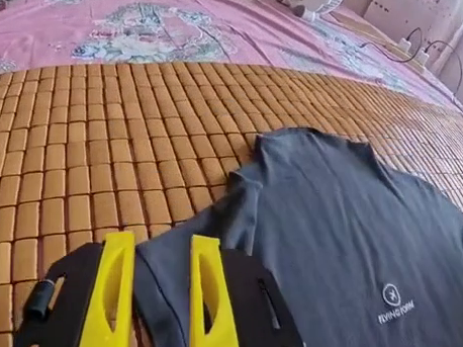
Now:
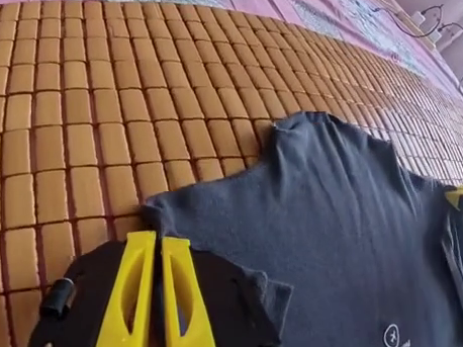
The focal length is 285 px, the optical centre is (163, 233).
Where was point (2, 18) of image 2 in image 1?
[58, 75]
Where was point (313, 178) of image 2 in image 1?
[297, 172]
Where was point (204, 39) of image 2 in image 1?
[206, 85]
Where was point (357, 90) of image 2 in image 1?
[337, 109]
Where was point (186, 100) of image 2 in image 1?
[193, 124]
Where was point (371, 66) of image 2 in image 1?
[352, 91]
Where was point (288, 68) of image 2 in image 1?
[273, 99]
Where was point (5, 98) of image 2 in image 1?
[67, 125]
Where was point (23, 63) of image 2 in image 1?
[78, 104]
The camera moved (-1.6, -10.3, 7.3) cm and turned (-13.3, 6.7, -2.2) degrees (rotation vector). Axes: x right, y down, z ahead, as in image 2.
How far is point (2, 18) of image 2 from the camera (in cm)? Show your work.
Same point in image 1: (58, 75)
Lens distortion: too large to triangulate
Depth by eye ≈ 25.4 cm
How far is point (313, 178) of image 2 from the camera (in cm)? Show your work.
Same point in image 1: (297, 172)
Lens distortion: too large to triangulate
Depth by eye ≈ 26.9 cm
